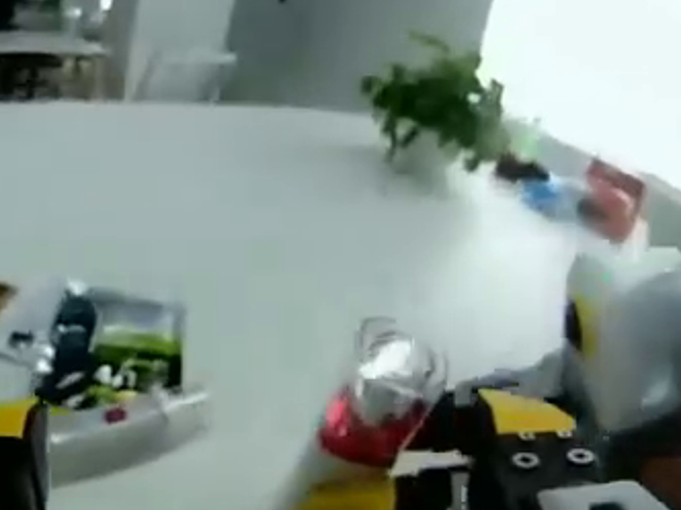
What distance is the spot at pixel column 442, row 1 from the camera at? 239 centimeters
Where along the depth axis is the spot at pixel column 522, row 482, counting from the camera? 7 centimeters
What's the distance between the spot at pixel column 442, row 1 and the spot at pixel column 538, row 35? 68 centimeters
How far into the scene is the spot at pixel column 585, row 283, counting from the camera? 15 centimeters
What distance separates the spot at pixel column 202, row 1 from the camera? 251 centimeters
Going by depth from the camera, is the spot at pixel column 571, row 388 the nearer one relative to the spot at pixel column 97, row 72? Yep
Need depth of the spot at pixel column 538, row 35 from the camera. 209 centimeters
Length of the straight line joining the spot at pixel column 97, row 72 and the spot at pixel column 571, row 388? 310 centimeters
